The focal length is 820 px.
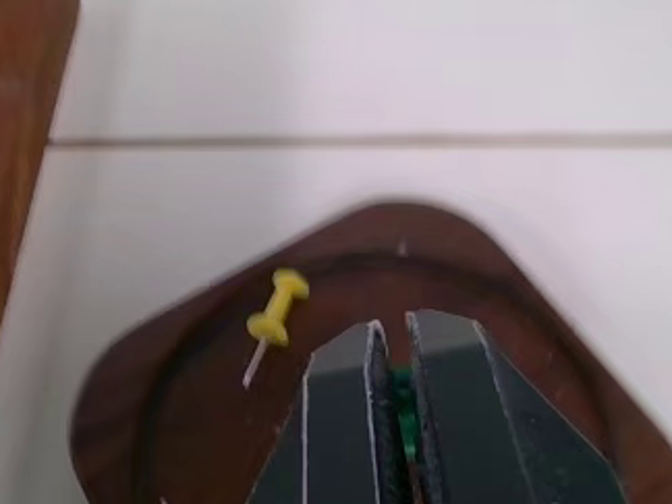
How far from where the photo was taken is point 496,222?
0.592 ft

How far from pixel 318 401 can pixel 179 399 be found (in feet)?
0.24

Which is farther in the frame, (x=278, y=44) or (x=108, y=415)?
(x=278, y=44)

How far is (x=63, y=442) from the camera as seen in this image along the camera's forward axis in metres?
0.14

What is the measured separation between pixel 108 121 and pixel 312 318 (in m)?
0.07

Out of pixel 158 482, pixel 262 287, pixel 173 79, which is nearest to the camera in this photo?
pixel 158 482

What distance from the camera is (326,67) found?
0.20 meters

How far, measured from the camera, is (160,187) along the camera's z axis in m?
0.18

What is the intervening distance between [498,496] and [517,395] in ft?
0.04

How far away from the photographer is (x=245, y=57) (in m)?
0.20

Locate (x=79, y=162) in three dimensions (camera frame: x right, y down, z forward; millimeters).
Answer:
(-55, -19, 177)

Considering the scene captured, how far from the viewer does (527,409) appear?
7.4cm

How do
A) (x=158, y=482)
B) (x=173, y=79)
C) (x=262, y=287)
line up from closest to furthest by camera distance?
(x=158, y=482) < (x=262, y=287) < (x=173, y=79)

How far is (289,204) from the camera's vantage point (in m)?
0.18

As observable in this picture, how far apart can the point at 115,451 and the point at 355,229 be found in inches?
2.63

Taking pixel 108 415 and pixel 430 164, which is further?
pixel 430 164

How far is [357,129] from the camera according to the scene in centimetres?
19.2

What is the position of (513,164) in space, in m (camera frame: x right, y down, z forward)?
(0.040, -0.019, 0.190)

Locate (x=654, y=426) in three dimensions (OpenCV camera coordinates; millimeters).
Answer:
(59, 32, 151)

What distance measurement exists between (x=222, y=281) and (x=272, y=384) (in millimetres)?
24

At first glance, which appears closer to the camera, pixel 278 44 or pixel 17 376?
pixel 17 376

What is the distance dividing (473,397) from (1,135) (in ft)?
0.42

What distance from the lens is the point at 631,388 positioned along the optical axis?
0.16 meters
